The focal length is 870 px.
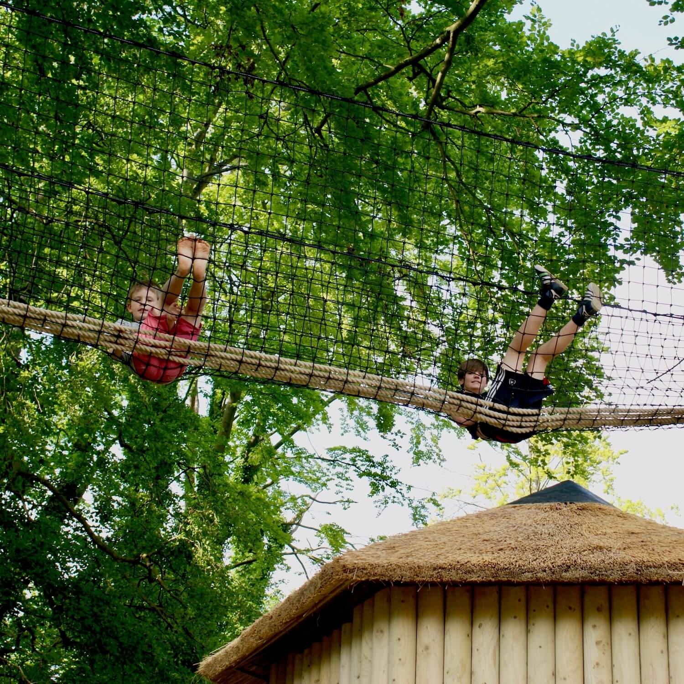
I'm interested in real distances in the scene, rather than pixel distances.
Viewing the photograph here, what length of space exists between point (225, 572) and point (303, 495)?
402cm

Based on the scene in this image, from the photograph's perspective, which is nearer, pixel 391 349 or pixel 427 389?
pixel 427 389

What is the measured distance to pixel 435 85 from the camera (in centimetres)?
930

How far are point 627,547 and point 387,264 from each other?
2.19 m

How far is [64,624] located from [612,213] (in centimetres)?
748

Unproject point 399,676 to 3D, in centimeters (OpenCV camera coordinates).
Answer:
(34, 196, 511)

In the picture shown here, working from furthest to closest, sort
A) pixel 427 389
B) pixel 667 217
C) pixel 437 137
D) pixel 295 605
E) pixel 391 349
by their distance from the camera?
pixel 391 349 > pixel 437 137 > pixel 667 217 > pixel 295 605 > pixel 427 389

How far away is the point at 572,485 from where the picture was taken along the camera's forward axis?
6.34 metres

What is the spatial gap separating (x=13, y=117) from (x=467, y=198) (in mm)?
5134

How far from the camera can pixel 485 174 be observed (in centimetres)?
1053

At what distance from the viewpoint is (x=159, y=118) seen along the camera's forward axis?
36.0ft

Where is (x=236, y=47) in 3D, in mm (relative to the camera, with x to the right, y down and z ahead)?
(-1080, -3011, 8930)

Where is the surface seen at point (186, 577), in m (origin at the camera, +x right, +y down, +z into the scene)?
(-1.86, 2.81, 10.45)

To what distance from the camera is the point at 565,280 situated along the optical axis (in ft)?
30.6

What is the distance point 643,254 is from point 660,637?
2.51 meters

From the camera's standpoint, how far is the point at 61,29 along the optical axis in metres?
8.07

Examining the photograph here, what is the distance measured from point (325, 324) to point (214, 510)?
647cm

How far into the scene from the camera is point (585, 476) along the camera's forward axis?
1203 centimetres

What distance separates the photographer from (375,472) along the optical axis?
12.5 metres

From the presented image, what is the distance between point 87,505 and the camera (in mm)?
11086

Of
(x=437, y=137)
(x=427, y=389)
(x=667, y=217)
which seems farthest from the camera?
(x=437, y=137)

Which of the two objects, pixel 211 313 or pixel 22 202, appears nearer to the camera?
pixel 22 202

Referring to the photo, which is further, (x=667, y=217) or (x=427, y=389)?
(x=667, y=217)
